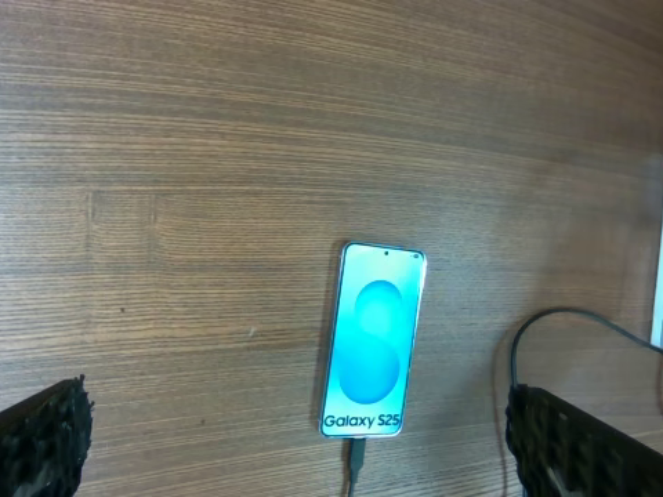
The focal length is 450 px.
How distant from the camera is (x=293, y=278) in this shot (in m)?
0.320

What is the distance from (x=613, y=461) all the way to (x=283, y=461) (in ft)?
0.967

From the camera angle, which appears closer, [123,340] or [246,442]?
[123,340]

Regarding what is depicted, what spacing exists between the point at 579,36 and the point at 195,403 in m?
0.449

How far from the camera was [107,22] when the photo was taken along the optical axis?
26.2 centimetres

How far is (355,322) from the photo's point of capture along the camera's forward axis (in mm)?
333

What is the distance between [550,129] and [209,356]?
1.141ft

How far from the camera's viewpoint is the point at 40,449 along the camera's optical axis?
0.249 feet

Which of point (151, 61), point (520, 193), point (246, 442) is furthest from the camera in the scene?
point (520, 193)

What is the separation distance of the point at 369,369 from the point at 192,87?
23.4cm

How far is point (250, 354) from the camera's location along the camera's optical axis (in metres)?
0.311

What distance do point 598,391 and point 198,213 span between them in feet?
1.388

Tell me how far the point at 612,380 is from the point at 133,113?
1.633 feet

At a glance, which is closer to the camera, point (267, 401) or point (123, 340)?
point (123, 340)

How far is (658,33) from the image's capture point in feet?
1.492

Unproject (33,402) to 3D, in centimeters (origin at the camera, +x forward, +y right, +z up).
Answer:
(7.6, -5.3, -2.8)

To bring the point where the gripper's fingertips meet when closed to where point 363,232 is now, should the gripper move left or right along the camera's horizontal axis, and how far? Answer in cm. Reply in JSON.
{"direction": "right", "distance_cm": 3.0}

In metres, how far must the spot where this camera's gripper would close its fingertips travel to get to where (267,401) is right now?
0.238

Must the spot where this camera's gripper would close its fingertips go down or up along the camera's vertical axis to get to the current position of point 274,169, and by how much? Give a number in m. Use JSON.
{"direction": "up", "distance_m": 0.089}

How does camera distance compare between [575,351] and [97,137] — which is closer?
[97,137]

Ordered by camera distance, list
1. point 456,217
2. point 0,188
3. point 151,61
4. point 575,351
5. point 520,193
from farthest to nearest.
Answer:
point 575,351
point 520,193
point 456,217
point 151,61
point 0,188

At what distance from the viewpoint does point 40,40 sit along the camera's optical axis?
249 millimetres

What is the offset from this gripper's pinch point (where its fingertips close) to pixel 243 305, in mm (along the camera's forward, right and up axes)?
(212, -55, -6)

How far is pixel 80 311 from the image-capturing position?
0.266 m

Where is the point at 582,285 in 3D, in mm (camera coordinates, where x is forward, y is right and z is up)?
(436, 238, -35)

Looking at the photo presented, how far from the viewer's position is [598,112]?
43.0 cm

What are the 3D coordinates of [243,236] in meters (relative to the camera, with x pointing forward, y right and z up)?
(0.304, -0.060, 0.008)
